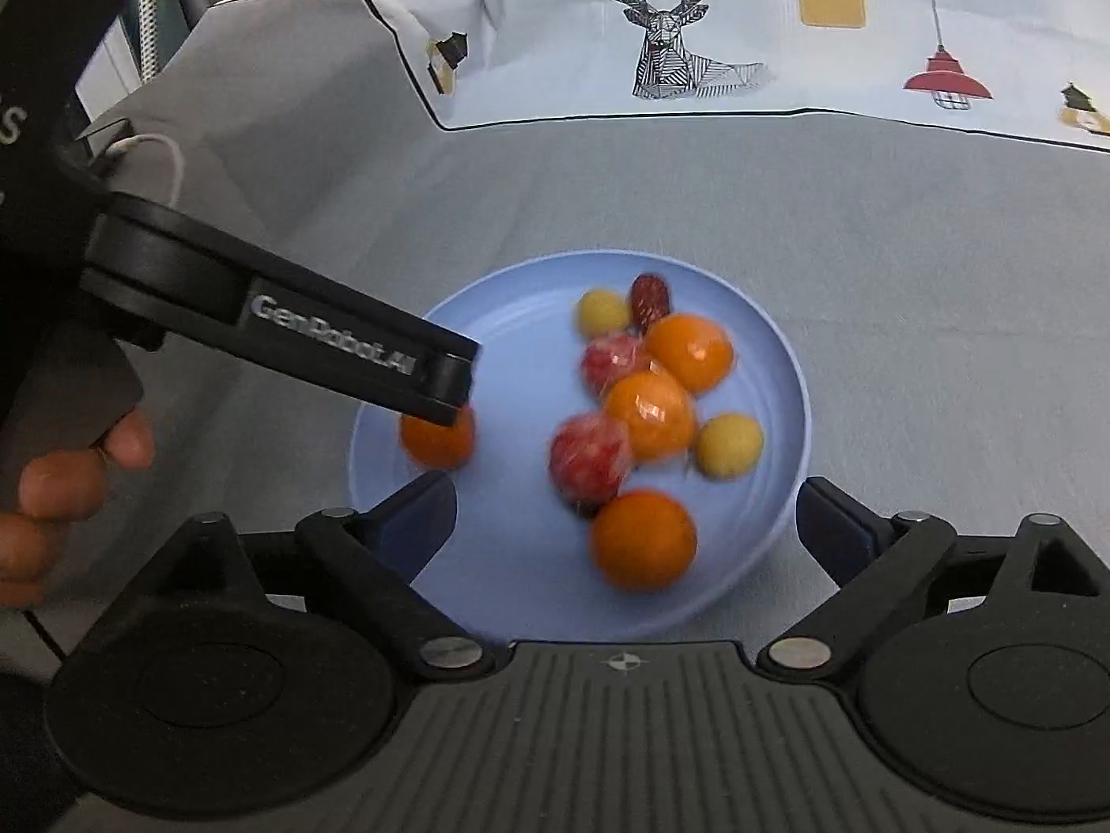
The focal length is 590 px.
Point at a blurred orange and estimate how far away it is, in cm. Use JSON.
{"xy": [434, 441], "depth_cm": 23.8}
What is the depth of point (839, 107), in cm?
41.4
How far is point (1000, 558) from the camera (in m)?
0.077
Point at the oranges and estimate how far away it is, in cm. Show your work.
Pixel: (651, 408)
Endpoints: (629, 374), (679, 456)
Span in pixels = √((679 - 629)² + (456 - 374)²) = 96 px
Real span ≈ 3.7 cm
Depth = focal length · real span / span in pixels = 590 · 3.7 / 96 = 22.7 cm
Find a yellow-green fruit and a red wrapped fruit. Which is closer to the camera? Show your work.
Yellow-green fruit: at (602, 312), depth ≈ 28.6 cm
Red wrapped fruit: at (589, 457), depth ≈ 20.6 cm
Depths: 20.6 < 28.6
Closer: red wrapped fruit
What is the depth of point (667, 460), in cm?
23.2
